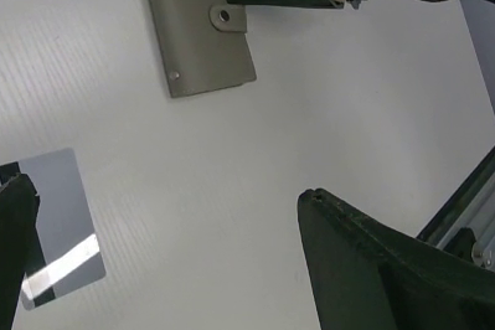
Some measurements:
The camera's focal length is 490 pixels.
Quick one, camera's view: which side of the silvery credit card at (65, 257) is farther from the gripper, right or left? Left.
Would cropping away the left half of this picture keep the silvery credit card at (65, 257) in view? No.
